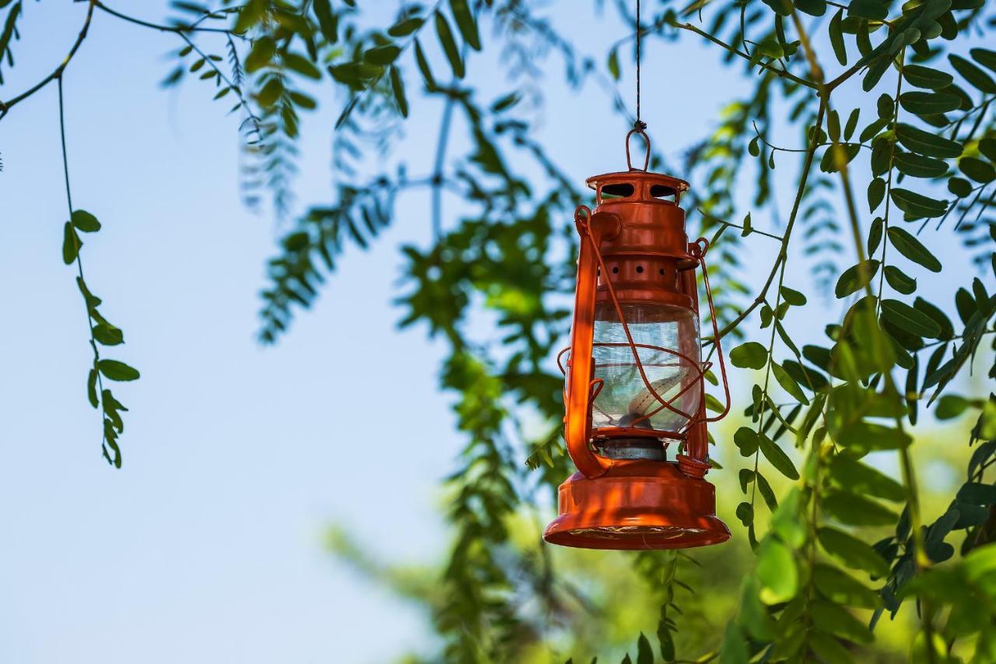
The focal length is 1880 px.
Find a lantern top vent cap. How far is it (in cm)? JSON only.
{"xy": [637, 185], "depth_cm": 119.8}
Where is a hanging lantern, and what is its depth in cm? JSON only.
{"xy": [639, 374], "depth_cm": 124.6}
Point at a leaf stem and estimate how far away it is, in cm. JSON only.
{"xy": [80, 269], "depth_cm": 115.6}
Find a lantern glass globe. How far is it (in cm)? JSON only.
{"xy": [654, 362], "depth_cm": 125.6}
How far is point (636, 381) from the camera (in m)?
1.24
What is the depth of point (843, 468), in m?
0.86
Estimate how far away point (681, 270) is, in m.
1.24
